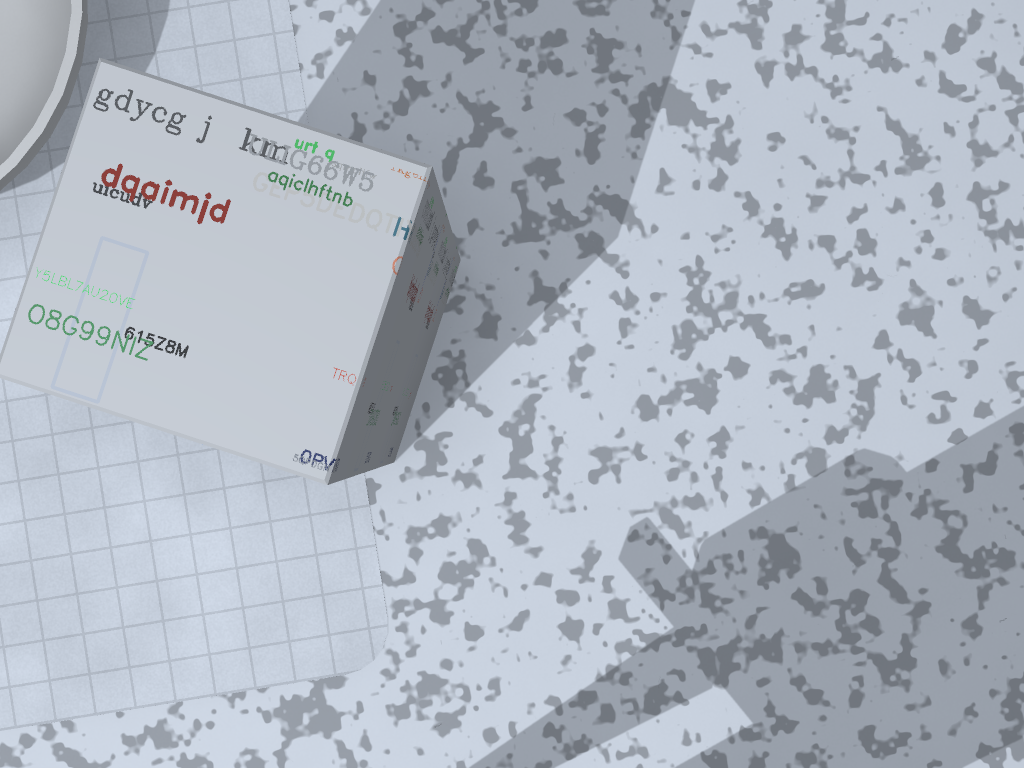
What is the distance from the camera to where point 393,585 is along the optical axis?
0.500m

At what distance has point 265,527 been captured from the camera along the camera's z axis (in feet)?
1.639

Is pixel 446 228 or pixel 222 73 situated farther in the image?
pixel 222 73

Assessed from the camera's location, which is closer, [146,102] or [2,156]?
[146,102]

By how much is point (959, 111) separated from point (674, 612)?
0.180 m

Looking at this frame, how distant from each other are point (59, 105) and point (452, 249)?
0.383ft

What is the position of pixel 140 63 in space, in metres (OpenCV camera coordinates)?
(-0.116, -0.100, 0.503)

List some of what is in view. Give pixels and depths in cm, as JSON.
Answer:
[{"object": "box", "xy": [235, 279], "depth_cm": 31.6}]

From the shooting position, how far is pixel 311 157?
1.039ft

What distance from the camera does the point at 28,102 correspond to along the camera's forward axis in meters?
0.490

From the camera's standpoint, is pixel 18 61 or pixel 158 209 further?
pixel 18 61

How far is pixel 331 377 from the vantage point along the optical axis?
1.036ft

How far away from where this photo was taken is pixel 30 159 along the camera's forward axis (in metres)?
0.456

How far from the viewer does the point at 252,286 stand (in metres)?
0.316

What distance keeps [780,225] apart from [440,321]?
0.110 metres

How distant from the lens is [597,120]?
0.503m

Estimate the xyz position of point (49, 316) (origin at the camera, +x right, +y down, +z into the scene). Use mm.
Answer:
(-91, -13, 316)

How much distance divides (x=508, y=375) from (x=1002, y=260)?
15.8cm
